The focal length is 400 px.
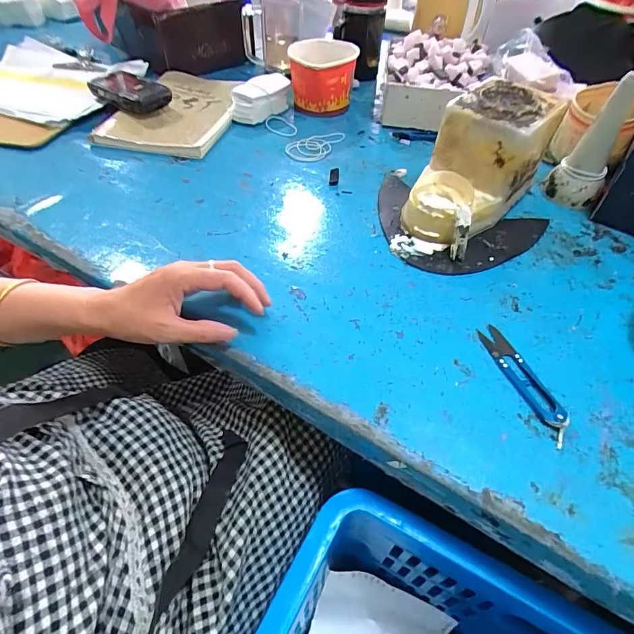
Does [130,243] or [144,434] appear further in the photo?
[130,243]

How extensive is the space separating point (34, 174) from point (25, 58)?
0.424 metres

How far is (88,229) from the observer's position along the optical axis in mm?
485

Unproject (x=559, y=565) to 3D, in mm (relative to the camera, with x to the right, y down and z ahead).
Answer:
(168, 172, 279)

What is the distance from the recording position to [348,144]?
0.626 meters

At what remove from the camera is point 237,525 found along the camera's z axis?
0.343 m

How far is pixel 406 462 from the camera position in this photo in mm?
306

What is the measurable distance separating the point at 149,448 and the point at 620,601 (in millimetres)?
365

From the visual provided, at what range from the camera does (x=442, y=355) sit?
36.8 centimetres

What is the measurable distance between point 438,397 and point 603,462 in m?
0.127

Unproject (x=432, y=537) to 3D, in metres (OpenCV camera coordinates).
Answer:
(0.100, 0.191, 0.349)

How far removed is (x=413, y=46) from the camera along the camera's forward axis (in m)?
0.729

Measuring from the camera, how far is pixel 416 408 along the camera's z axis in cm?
33.4

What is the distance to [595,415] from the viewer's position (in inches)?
13.01

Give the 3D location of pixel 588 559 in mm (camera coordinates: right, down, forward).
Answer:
(177, 158, 263)

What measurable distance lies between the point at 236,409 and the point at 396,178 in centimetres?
37.8

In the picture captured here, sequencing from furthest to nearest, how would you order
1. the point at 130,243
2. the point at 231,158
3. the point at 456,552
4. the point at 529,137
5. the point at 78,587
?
the point at 231,158
the point at 130,243
the point at 529,137
the point at 456,552
the point at 78,587

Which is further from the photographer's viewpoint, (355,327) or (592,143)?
(592,143)

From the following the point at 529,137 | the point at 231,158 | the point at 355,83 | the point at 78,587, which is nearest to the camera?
the point at 78,587

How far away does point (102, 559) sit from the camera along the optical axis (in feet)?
0.928

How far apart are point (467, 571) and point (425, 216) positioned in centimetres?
34.4

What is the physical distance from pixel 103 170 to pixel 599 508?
0.678 meters

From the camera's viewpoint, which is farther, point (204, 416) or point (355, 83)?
point (355, 83)
